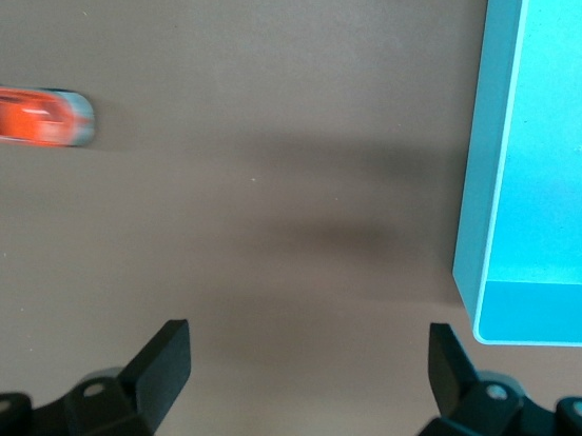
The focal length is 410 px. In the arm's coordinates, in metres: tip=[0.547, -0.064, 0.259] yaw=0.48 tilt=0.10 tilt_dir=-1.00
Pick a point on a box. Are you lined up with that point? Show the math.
Box: at (565, 252)
Spot straight below the gripper: (324, 187)
Error right in the image ≈ 0.260 m
Error up in the image ≈ -0.075 m
Image right, in the arm's axes = (cos(yaw), sin(yaw)) = (cos(0.48), sin(0.48)) = (0.887, 0.462)
Image up, in the arm's axes = (-sin(yaw), cos(yaw)) = (-0.462, 0.887)
Move = error right × image right + error up × image up = 0.260 × (0.887, 0.462) + (-0.075) × (-0.462, 0.887) = (0.265, 0.054) m
Goal = tip + move = (0.547, -0.064) + (0.265, 0.054) = (0.812, -0.010) m
Distance to move = √(0.265² + 0.054²) = 0.270 m
Lined up (within 0.02 m)? 0.270 ≥ 0.02, so no
